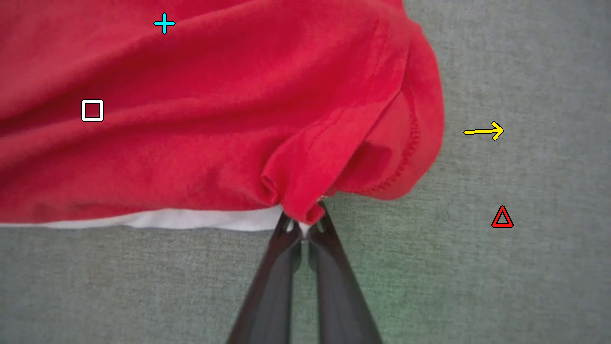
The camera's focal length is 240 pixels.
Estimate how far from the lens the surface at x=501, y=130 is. 10.5 cm
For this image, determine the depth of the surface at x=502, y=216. 10.1 cm
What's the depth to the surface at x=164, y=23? 10.0 cm
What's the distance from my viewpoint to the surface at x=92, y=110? 9.5 cm
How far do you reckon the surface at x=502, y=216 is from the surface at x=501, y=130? 3.9 cm
